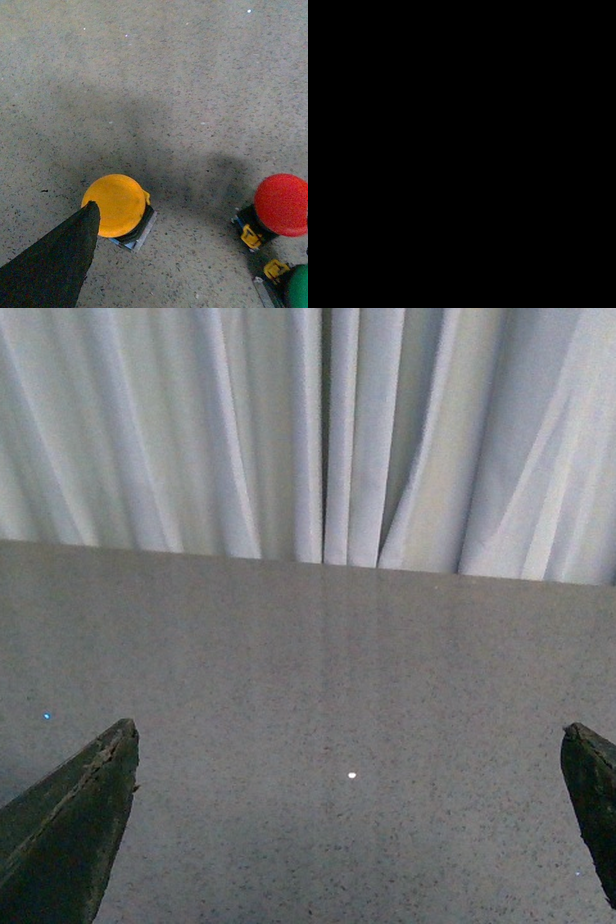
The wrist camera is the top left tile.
The distance from the gripper fingertips to the red button @ (284, 204) is what? (Unit: mm) -> The red button @ (284, 204) lies roughly 69 millimeters from the fingertips.
Quick one: depth of the yellow button @ (116, 206)? (Unit: mm) -> The estimated depth of the yellow button @ (116, 206) from the camera is 148 millimeters.
My fingers vs the yellow button @ (116, 206): how far apart, left to right? (Unit: mm) -> I need to move sideways to line up with the yellow button @ (116, 206), and the move is 44 millimeters to the left.
